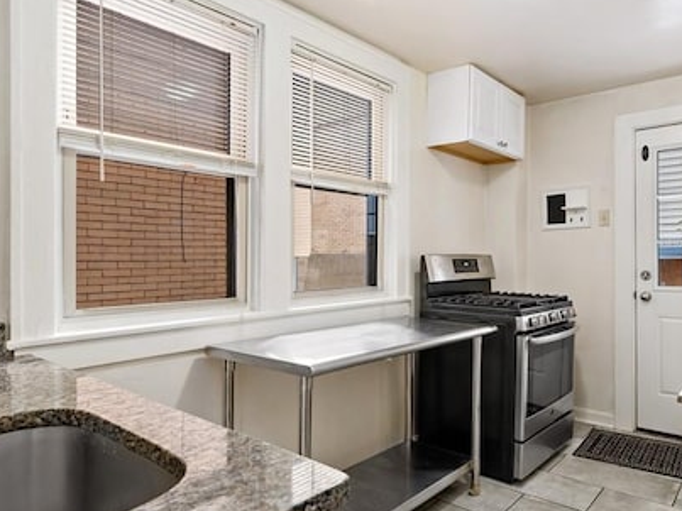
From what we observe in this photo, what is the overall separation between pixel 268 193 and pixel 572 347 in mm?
2179

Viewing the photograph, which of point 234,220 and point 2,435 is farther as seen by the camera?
point 234,220

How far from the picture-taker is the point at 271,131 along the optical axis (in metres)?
2.41

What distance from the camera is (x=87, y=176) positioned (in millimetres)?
1979

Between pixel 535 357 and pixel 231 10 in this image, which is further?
pixel 535 357

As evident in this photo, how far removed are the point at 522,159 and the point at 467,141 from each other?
784 millimetres

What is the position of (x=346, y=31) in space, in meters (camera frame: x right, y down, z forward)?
(0.04, -1.19, 2.77)

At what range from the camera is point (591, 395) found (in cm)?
350

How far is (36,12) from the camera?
1.77 meters

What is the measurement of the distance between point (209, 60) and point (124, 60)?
368 millimetres

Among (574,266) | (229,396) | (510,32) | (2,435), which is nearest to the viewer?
(2,435)

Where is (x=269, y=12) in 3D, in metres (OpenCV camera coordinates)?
(-0.31, -1.11, 2.42)

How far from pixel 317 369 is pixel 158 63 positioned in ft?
4.55

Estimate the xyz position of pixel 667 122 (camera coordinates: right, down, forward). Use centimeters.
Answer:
(216, -88, 315)

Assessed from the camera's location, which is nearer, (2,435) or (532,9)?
(2,435)

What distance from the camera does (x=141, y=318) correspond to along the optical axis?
209 centimetres

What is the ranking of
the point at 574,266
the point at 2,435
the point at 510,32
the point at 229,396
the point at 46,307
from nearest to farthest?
the point at 2,435, the point at 46,307, the point at 229,396, the point at 510,32, the point at 574,266

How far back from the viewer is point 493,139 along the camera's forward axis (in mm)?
3230

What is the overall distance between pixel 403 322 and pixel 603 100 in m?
2.22

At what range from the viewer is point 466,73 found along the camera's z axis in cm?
307

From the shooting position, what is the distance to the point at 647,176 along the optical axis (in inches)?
128

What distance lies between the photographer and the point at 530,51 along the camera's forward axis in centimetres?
288

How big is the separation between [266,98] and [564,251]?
8.05ft
